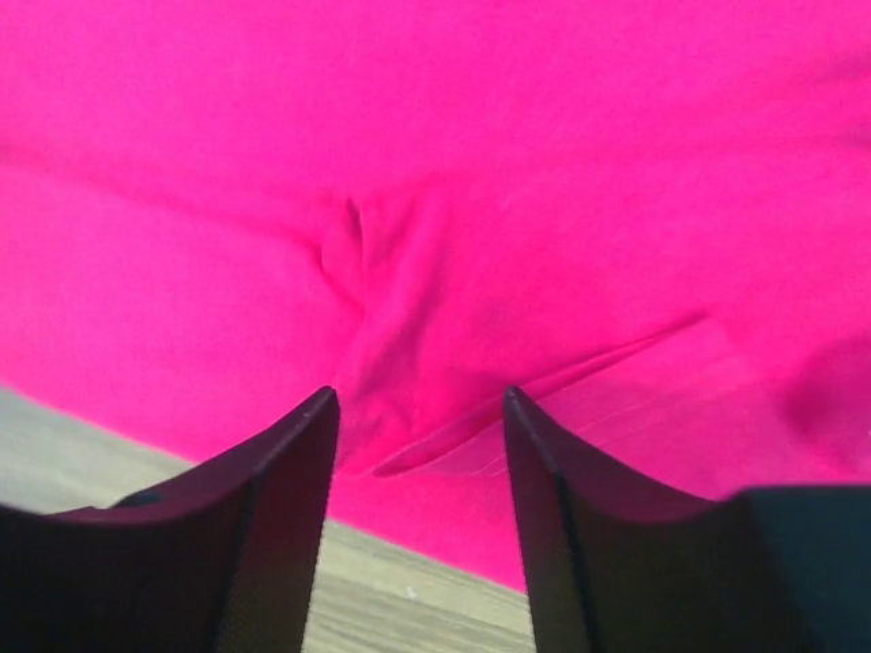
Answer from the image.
### the pink cloth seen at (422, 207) less than 0.2 meters from the end effector fingertips
Yes.

